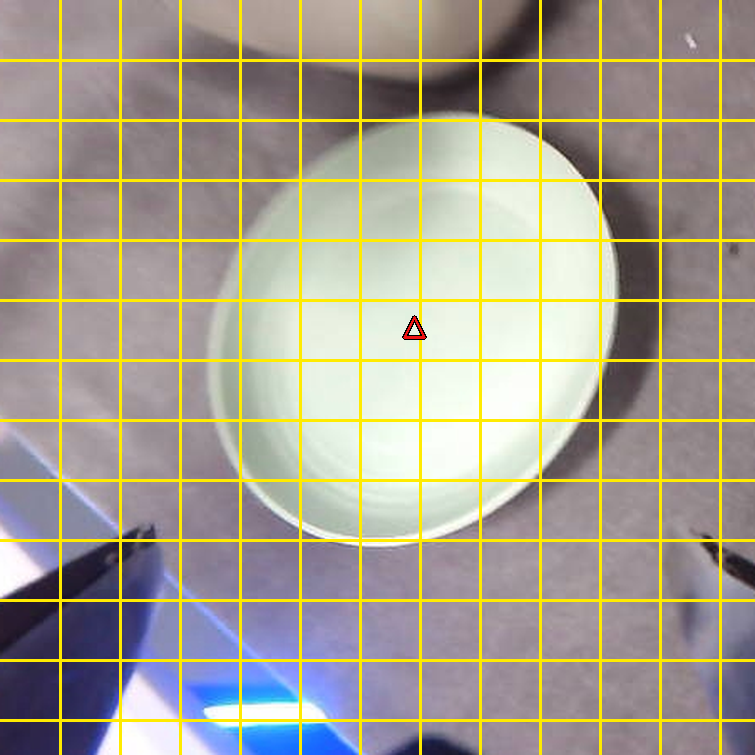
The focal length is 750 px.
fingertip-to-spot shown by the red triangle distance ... 22.4 centimeters.
